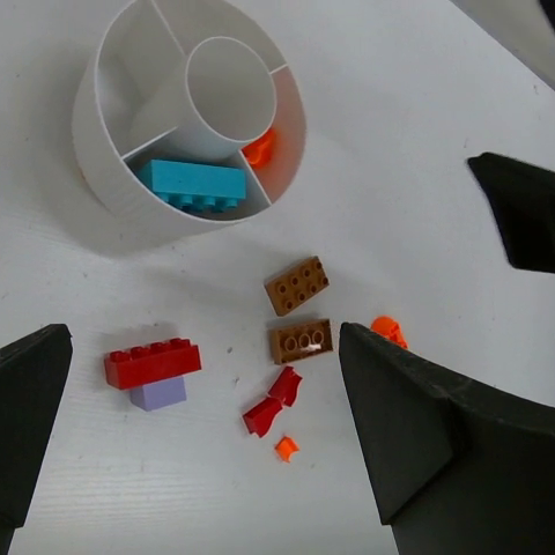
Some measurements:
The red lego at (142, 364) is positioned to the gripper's left.
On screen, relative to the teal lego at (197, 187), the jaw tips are lower.
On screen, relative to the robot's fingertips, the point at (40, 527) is lower.
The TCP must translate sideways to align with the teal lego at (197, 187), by 0.7 cm left.
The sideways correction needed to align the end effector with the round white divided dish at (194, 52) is 0.7 cm left.
